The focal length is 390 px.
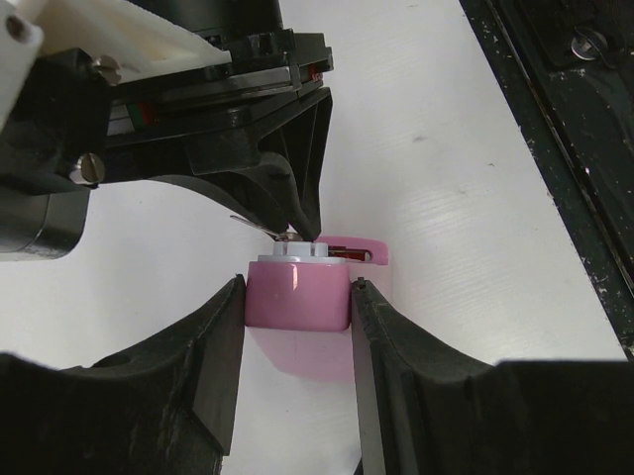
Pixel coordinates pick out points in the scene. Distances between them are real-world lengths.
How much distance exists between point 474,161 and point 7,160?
34.4 centimetres

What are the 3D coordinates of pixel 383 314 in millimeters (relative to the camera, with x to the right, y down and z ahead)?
(17, 20, 105)

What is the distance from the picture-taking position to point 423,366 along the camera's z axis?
7.0 cm

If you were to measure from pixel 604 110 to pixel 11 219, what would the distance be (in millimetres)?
427

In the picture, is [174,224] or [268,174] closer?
[268,174]

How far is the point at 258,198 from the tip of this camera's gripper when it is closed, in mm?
60

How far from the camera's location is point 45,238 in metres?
0.072

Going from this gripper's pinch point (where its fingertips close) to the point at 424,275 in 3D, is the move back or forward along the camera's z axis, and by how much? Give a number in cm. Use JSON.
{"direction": "forward", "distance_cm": 18.0}

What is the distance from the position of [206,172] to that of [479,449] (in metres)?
0.102

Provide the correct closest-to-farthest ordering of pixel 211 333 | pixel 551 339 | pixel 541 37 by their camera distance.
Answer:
pixel 211 333 < pixel 551 339 < pixel 541 37

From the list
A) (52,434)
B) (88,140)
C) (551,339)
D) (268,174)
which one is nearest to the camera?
(52,434)

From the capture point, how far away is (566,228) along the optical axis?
325mm

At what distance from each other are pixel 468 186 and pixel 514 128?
71 millimetres

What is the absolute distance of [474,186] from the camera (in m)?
0.340

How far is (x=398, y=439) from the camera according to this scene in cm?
7.2

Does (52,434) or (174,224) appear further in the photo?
(174,224)

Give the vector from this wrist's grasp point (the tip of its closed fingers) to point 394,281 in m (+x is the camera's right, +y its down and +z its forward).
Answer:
(0.070, 0.015, 0.182)

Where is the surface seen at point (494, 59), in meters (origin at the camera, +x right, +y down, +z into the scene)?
(0.167, -0.174, 0.366)

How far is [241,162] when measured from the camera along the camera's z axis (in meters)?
0.113

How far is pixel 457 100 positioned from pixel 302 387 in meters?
0.292

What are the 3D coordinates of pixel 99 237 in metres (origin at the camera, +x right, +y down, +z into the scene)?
(-0.211, -0.004, 0.369)

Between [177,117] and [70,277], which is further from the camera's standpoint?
[70,277]

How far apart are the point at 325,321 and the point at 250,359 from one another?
216mm

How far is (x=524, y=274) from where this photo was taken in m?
0.320

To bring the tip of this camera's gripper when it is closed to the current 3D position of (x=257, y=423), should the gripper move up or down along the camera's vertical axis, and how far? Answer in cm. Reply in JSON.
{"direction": "down", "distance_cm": 13.1}

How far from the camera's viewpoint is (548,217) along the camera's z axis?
328 millimetres

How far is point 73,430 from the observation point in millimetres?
48
